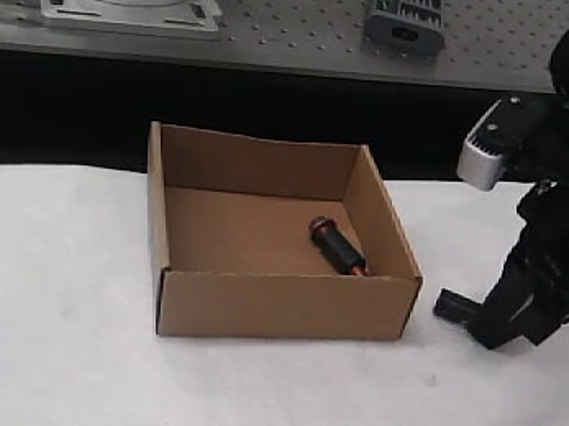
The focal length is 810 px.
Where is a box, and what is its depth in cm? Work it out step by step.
Position in the image: (236, 261)
Opposite edges: (150, 229), (402, 235)
Span in the image = sqrt((402 - 150)**2 + (235 - 229)**2) = 252 px
Real span ~ 15.4 cm
Distance = focal length * real span / span in the image = 810 * 15.4 / 252 = 49.5 cm
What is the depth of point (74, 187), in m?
0.538
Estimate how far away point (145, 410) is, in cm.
41.9
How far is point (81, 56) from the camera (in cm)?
56.8
